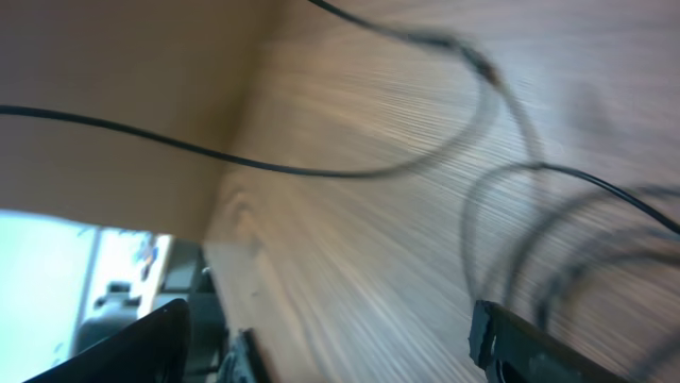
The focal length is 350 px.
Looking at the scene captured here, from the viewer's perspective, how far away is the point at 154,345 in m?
0.075

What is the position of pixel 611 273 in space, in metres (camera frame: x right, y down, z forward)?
(0.148, 0.045, 0.184)

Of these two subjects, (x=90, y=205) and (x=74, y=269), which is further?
(x=74, y=269)

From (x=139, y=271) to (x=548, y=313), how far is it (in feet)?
8.154

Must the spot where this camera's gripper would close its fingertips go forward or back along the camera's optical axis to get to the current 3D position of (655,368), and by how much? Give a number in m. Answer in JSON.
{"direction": "forward", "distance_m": 0.069}

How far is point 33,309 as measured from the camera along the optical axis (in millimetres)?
2199

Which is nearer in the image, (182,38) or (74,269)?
(182,38)

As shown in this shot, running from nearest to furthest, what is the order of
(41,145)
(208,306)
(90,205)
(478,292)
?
(478,292) < (41,145) < (90,205) < (208,306)

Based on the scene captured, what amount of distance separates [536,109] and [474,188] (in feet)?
0.226

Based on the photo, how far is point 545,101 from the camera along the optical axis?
0.230 meters

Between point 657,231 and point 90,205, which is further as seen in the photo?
point 90,205

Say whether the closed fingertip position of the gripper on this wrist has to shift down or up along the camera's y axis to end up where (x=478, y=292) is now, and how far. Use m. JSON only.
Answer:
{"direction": "down", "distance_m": 0.037}

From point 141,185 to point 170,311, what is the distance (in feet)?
2.622

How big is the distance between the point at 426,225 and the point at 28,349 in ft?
10.066

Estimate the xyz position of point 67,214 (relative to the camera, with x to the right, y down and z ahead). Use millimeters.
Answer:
(-577, 51, 731)

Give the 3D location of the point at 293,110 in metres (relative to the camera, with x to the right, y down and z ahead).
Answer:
(-0.070, -0.131, 0.564)

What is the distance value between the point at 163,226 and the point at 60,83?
357mm

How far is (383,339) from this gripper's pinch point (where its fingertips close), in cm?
24.2

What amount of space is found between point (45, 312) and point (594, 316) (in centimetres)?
298.9

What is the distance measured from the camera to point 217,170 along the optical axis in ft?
2.740

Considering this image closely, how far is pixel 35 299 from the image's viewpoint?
2.189 m

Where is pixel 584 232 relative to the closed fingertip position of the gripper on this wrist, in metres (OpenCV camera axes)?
(0.144, -0.011, 0.103)

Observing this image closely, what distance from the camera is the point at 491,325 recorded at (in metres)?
0.087

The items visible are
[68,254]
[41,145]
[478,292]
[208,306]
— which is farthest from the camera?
[208,306]

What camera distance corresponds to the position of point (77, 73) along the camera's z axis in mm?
646

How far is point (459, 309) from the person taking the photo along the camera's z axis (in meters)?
0.254

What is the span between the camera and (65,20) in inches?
24.02
